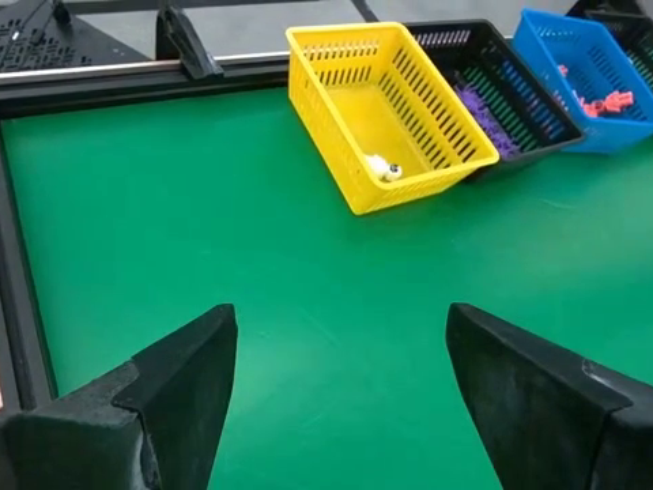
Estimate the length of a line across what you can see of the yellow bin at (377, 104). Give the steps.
True size ≈ 11.2 cm
Edge pixels: (313, 139), (436, 71)
Apparent size = √((436 - 313)² + (139 - 71)²) = 141 px
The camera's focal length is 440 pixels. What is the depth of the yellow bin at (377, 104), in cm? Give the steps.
Distance = focal length · true size / apparent size = 440 · 11.2 / 141 = 35.0 cm
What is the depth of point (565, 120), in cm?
37.1
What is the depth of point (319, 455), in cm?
23.9
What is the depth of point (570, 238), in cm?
38.0
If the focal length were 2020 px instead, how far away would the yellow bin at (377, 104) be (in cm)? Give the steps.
Distance = focal length · true size / apparent size = 2020 · 11.2 / 141 = 160.5 cm
